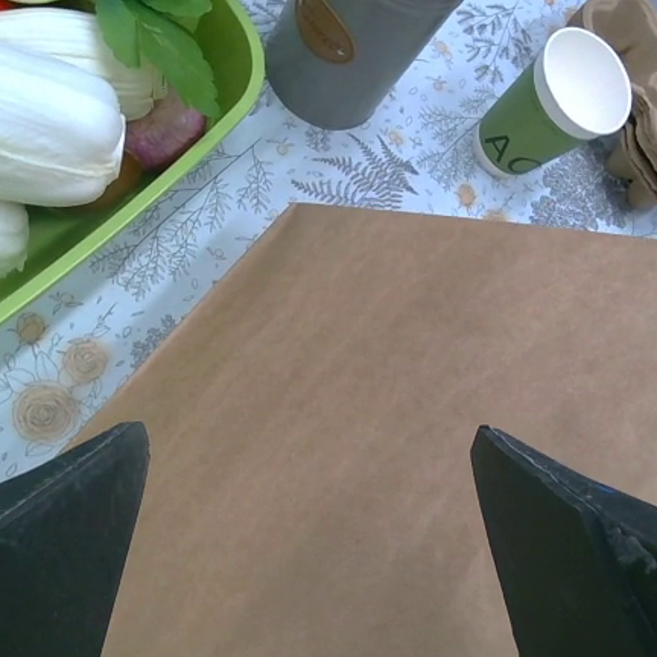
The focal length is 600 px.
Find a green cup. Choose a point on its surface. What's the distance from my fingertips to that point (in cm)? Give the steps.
Where the fingertips would meet: at (309, 439), depth ≈ 14.9 cm
Green cup: at (568, 99), depth ≈ 44.7 cm
Forward = object depth − fingertip depth = 44.7 − 14.9 = 29.8 cm
Right of the fingertips ≈ 19.3 cm
Down from the fingertips ≈ -22.0 cm
Straight-line distance = √(forward² + right² + down²) = √(29.8² + 19.3² + (-22.0)²) = 41.8 cm
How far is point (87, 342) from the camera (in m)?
0.395
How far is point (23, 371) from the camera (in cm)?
37.7
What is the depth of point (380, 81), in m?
0.443
